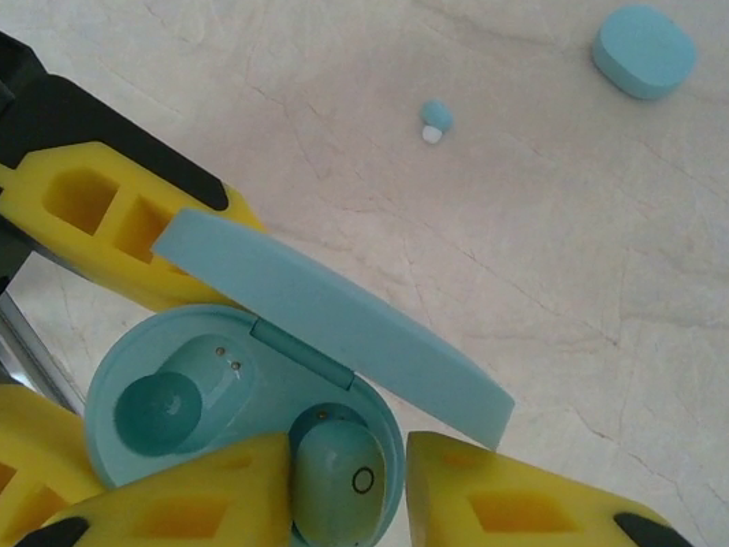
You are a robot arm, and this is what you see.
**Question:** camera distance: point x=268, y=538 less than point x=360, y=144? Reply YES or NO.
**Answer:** YES

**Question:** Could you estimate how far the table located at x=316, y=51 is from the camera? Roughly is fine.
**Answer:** That's 371 millimeters.

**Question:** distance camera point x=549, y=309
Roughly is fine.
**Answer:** It's roughly 334 millimeters from the lens.

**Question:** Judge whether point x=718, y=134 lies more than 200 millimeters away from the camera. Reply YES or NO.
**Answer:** YES

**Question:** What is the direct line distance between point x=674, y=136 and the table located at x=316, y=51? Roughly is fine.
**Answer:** 240 millimeters or so.

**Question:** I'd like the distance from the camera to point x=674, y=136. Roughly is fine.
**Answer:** Depth: 341 millimeters.

